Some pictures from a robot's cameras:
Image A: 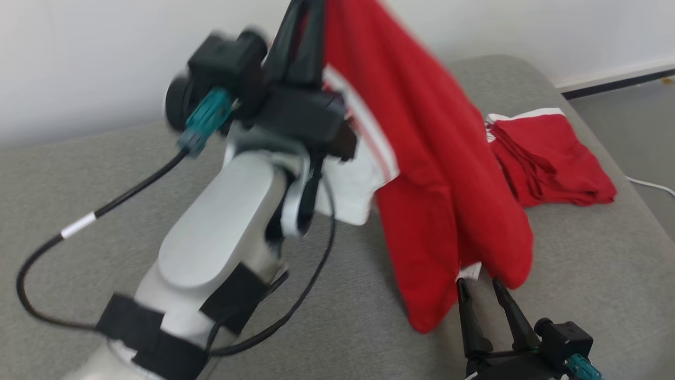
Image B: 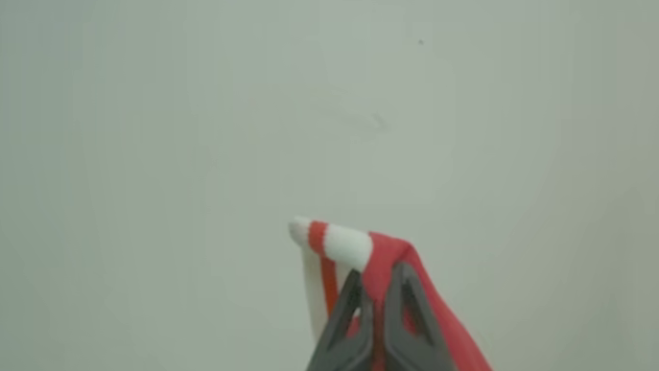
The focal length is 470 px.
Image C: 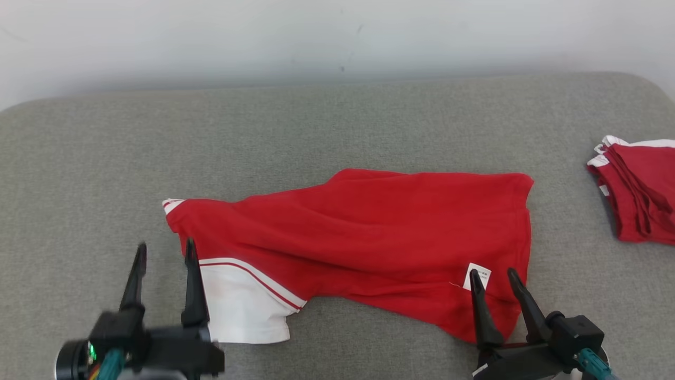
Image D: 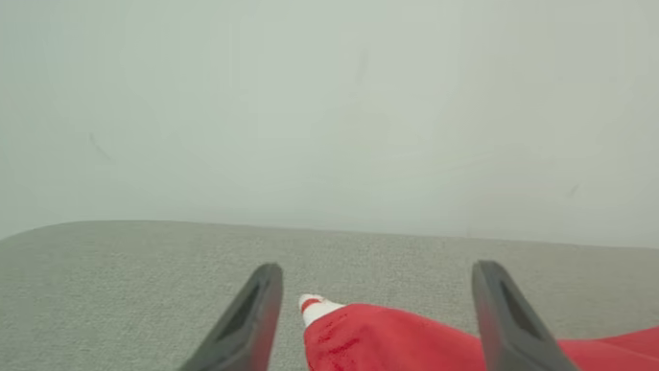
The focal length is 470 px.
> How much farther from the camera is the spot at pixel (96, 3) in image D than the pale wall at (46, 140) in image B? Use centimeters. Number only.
15.2
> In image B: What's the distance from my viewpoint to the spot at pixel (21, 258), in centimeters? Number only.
39.7
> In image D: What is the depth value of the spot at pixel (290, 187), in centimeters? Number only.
59.0
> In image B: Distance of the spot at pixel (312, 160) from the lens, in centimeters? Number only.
50.1
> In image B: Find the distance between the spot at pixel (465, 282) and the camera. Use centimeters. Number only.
59.2
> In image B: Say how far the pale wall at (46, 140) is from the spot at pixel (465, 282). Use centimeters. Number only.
48.1
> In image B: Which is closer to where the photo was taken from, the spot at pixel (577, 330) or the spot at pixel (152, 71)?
spot at pixel (152, 71)
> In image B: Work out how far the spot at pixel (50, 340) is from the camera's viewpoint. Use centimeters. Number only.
40.8
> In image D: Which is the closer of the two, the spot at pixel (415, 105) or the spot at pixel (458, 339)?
spot at pixel (458, 339)
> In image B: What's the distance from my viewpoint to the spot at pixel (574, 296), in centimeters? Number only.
68.5
